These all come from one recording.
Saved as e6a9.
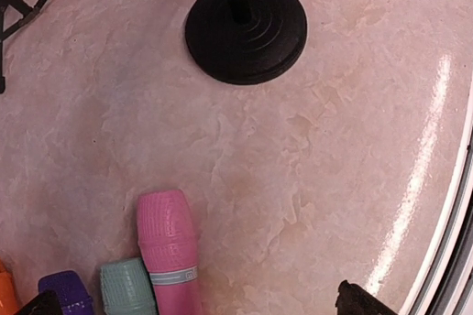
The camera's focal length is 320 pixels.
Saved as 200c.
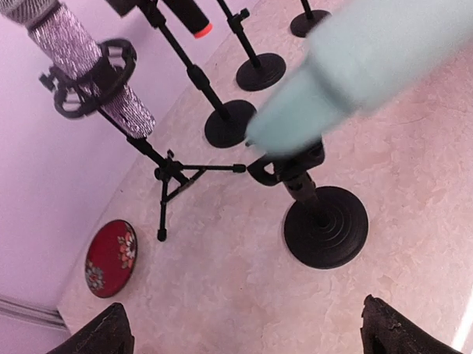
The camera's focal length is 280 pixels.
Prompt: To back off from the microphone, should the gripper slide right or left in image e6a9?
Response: right

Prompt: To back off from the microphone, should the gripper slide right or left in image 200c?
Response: right

